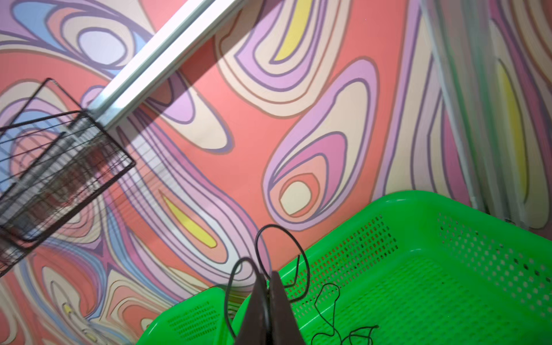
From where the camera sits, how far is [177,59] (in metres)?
0.236

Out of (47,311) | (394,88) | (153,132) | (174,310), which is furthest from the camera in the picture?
(47,311)

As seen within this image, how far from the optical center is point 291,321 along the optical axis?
6.4 cm

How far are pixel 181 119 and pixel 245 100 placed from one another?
105mm

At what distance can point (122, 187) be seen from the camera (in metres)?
0.360

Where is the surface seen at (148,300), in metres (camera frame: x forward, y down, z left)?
(0.477, 0.295, 0.292)

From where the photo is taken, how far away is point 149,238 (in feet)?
1.333

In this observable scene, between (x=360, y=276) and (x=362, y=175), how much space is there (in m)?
0.169

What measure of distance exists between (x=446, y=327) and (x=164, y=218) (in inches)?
18.26

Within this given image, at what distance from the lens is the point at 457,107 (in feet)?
0.839

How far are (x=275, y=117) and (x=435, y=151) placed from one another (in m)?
0.251

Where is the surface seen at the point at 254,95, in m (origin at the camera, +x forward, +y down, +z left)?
(0.283, -0.104, 0.017)

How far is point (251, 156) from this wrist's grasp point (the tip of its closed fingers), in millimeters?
240

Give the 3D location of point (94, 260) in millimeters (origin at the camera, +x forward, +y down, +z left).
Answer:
(436, 187, 388)

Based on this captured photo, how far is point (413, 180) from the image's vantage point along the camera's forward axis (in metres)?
0.319

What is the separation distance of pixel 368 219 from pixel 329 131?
6.10 inches

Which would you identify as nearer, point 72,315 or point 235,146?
point 235,146

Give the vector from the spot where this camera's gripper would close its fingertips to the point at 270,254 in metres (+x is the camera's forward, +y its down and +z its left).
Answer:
(0.308, 0.110, -0.008)

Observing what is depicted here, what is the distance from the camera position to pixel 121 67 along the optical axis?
0.918 ft

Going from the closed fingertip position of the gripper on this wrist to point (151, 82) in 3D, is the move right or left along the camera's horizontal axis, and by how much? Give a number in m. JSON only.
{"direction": "left", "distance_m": 0.144}

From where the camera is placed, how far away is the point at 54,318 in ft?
1.695

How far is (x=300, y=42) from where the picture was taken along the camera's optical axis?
0.252m

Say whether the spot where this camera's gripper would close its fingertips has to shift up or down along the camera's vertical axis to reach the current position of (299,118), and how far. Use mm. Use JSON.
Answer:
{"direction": "up", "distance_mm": 126}

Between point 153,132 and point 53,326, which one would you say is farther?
point 53,326

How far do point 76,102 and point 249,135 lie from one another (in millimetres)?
277

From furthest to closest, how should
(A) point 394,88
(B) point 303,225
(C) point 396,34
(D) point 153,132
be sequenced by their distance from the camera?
(B) point 303,225
(D) point 153,132
(A) point 394,88
(C) point 396,34
